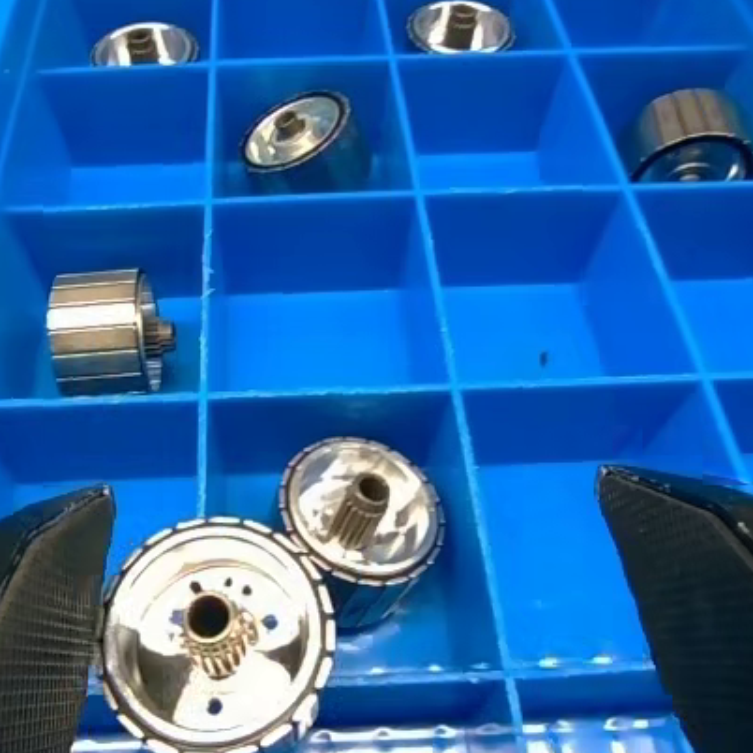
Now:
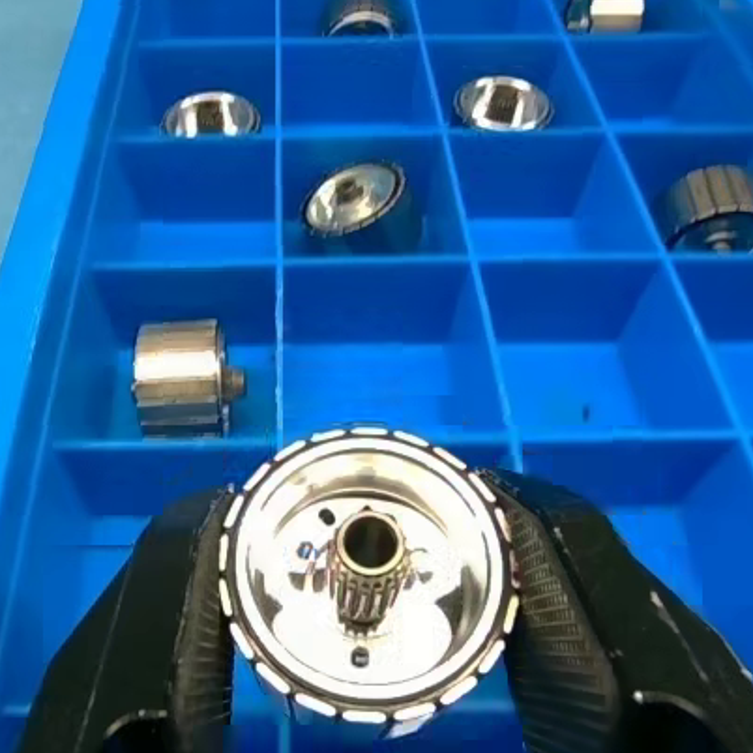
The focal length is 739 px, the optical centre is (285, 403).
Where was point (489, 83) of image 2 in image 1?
[445, 5]
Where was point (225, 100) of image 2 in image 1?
[159, 29]
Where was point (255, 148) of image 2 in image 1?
[189, 80]
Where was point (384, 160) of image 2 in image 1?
[329, 90]
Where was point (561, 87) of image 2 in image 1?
[522, 7]
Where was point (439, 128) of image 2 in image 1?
[388, 54]
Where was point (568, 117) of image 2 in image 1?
[530, 40]
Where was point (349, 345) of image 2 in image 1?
[292, 291]
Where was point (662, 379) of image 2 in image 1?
[623, 320]
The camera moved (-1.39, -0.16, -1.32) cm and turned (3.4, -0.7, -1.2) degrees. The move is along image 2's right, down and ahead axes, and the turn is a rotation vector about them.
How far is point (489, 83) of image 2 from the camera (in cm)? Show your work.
In image 1: (445, 5)
Lens distortion: too large to triangulate
Estimated depth ~ 25.5 cm
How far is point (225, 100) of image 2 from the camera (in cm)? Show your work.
In image 1: (159, 29)
Lens distortion: small
Corrected for the turn = (159, 29) rotated by (-3.4, 0.7, 1.2) degrees = (179, 81)
Parallax in x = 179 - 225 = -46 px
Pixels from centre = 179 - 285 = -106 px
Depth = (focal length * move right - pixels from centre * move ahead) / parallax = (739 * (-1.39) - (-106) * (-1.32)) / (-46) = (-1027.21 - 139.92) / (-46) = -1167.13 / (-46) = 25.4 cm
